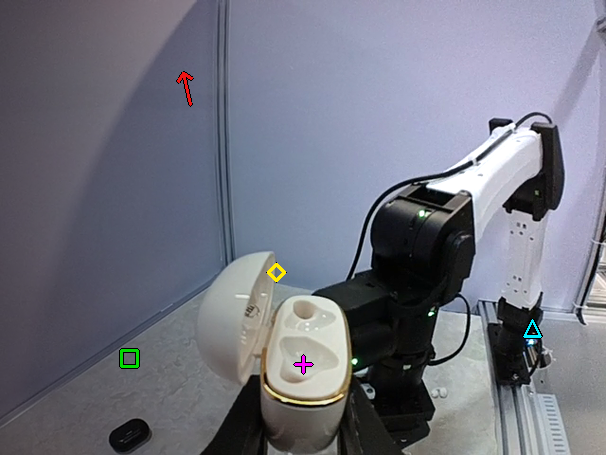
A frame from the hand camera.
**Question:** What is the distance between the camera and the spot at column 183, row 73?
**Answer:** 713 mm

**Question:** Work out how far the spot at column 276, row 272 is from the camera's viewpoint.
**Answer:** 950 mm

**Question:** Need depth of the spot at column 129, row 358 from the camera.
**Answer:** 533 mm

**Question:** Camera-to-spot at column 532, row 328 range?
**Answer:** 453 mm

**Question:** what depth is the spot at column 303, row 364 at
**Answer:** 74 mm

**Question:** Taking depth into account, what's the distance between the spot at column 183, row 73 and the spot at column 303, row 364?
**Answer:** 813 mm

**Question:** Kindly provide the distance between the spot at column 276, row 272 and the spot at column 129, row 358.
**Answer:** 507 mm

